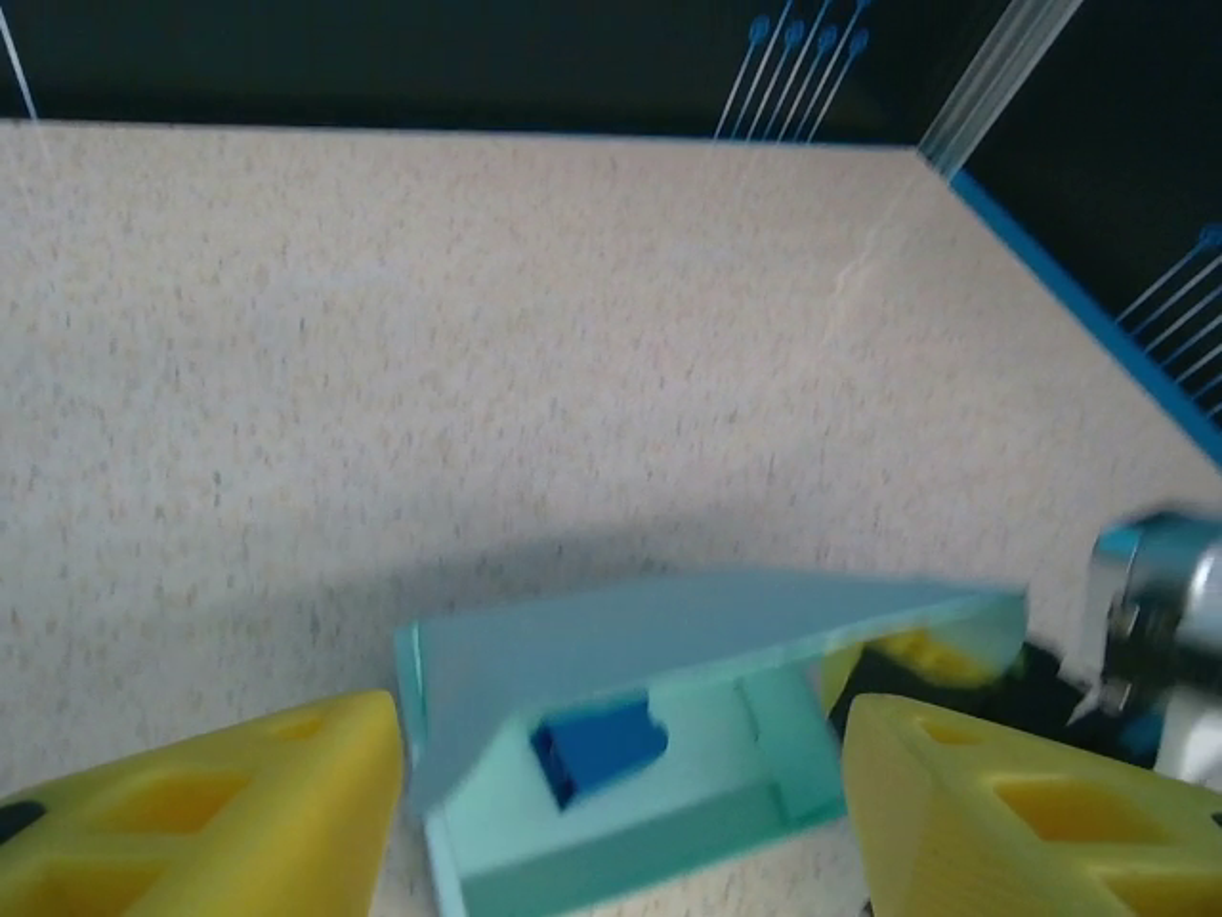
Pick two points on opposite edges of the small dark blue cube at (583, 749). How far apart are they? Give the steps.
Real size: about 4.6 cm
Edges: (543, 770), (650, 716)
Size in pixels = sqrt((650 - 543)^2 + (770 - 716)^2) = 120 px
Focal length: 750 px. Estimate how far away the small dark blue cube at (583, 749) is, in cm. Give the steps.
Depth = focal length * real size / size in pixels = 750 * 4.6 / 120 = 28.7 cm
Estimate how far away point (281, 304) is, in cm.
39.7
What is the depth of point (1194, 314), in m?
0.62
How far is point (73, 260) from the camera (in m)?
0.38
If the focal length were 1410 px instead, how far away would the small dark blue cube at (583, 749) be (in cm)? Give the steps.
Depth = focal length * real size / size in pixels = 1410 * 4.6 / 120 = 54.0 cm
